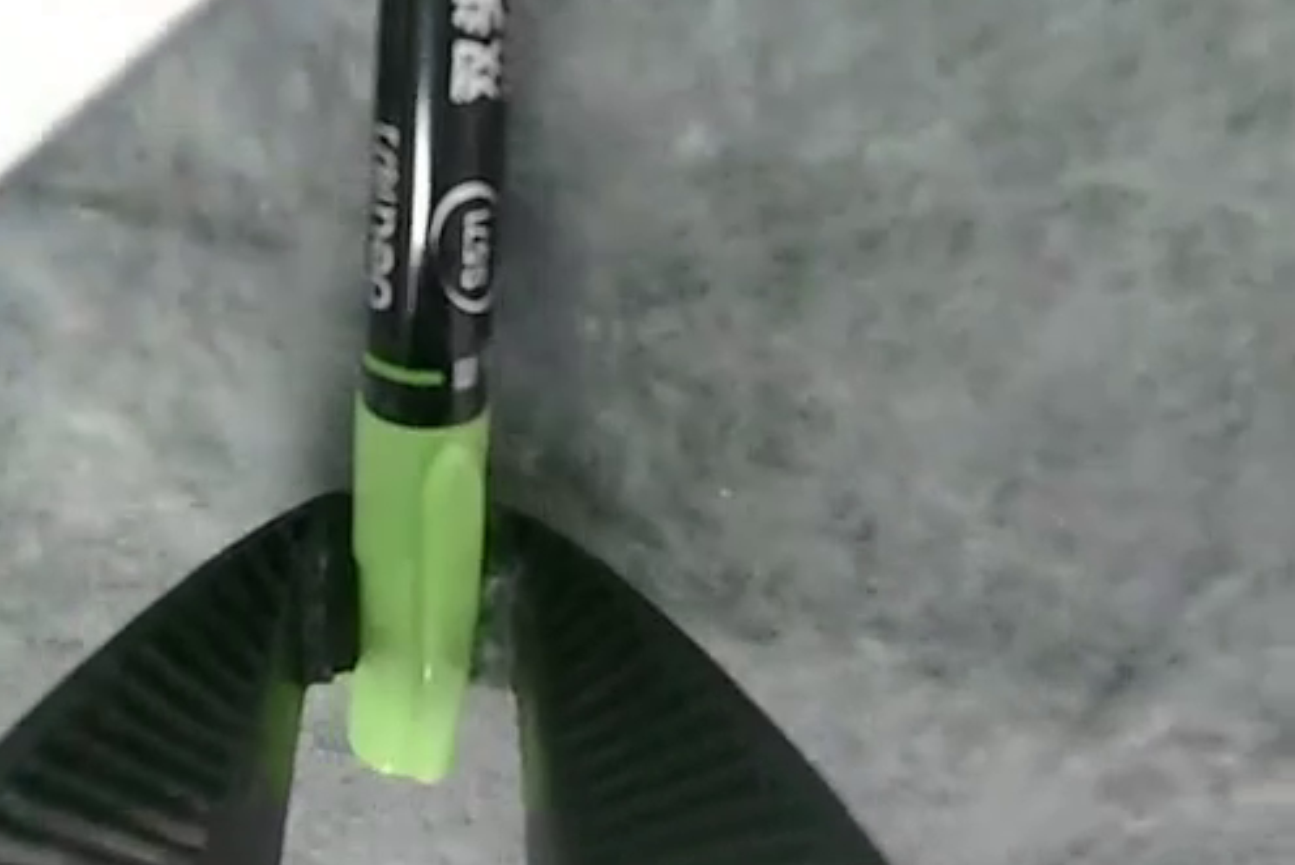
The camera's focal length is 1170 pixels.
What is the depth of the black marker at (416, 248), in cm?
9.9
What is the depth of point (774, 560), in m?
0.118
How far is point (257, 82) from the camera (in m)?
0.099
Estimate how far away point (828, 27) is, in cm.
9.6
